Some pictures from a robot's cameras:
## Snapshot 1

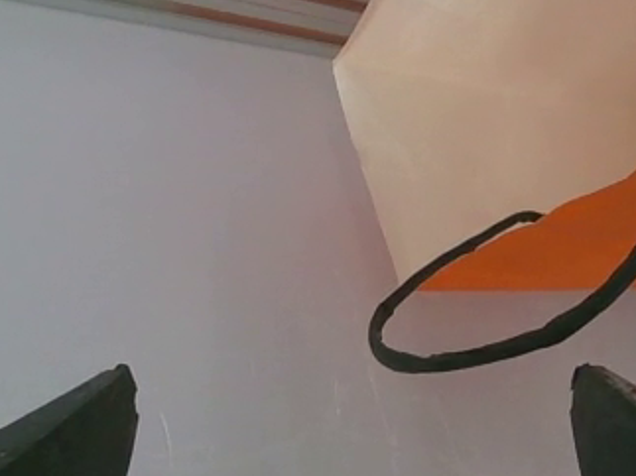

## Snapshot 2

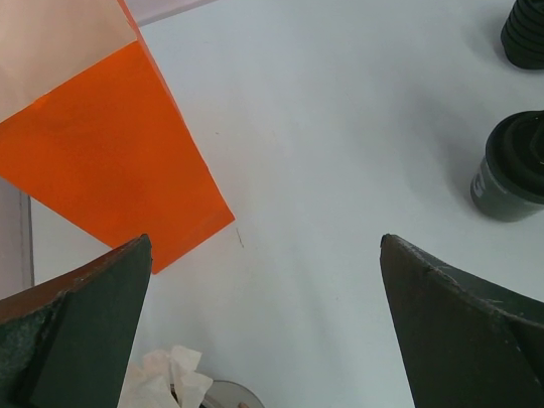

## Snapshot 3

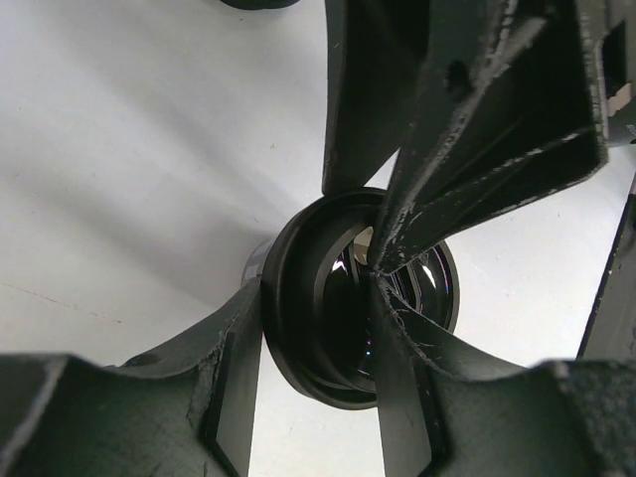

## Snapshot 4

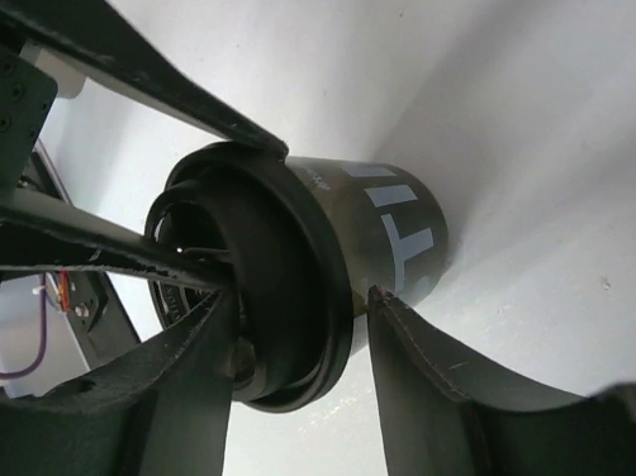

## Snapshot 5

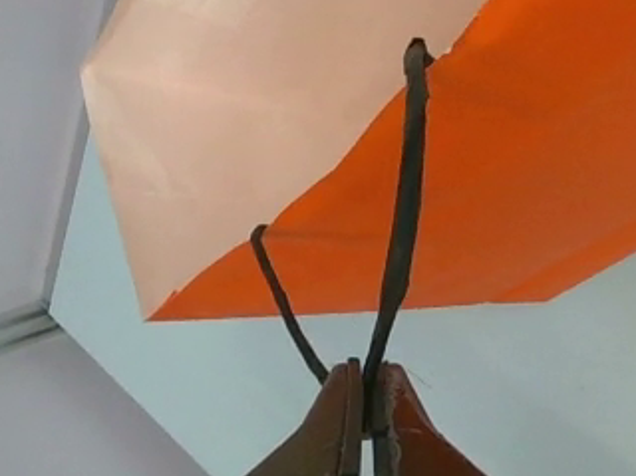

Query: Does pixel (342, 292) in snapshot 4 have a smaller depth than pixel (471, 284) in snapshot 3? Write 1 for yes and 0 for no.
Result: 1
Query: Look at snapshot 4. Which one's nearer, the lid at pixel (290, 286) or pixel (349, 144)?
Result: the lid at pixel (290, 286)
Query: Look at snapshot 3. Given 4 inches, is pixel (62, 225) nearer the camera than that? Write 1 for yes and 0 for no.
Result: 0
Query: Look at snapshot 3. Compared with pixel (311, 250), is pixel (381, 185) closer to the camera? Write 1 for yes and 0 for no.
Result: 0
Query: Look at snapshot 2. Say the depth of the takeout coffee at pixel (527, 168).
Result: 12.8 inches
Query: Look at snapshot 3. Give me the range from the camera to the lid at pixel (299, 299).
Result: 5.5 inches
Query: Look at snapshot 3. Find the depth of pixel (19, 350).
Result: 7.5 inches
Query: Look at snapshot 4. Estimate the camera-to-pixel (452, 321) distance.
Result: 9.0 inches
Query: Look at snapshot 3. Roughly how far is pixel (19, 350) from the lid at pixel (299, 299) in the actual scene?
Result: 6.1 inches
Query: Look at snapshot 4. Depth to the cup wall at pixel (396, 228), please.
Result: 7.4 inches
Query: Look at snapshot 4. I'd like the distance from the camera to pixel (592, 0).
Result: 6.7 inches
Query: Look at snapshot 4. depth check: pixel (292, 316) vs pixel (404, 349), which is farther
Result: pixel (292, 316)
